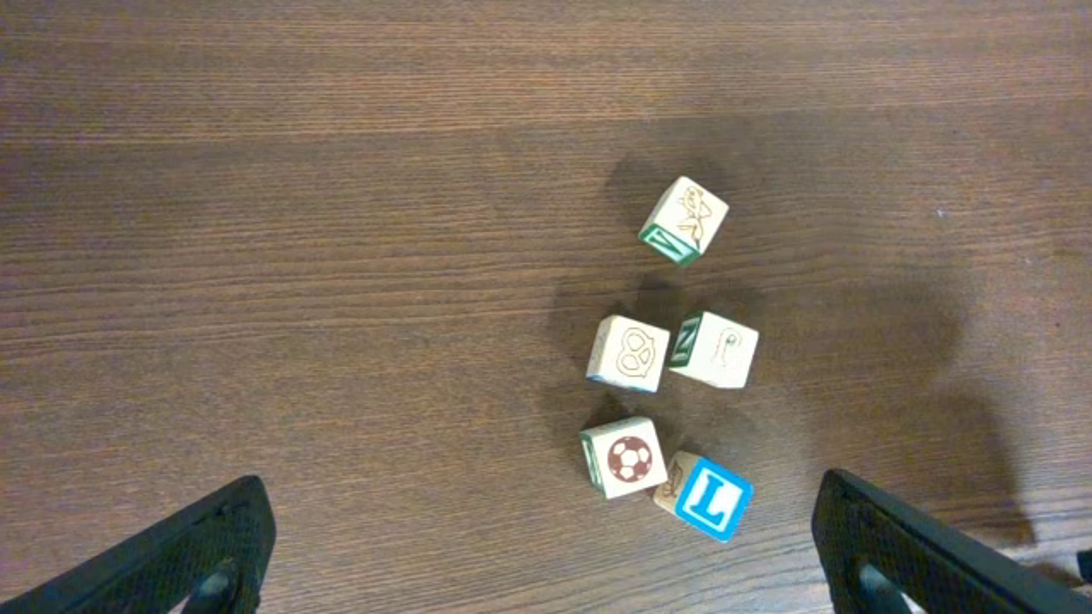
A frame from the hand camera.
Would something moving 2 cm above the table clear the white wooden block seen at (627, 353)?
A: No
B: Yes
A
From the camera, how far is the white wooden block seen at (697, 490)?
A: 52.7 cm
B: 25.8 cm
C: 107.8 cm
B
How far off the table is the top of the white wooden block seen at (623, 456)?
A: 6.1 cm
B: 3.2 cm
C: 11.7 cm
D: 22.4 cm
B
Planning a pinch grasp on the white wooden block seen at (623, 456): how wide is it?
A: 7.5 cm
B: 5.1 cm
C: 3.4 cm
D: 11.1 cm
C
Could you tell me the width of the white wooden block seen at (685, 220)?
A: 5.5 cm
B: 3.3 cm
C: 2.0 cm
B
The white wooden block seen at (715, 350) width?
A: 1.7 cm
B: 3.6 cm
B
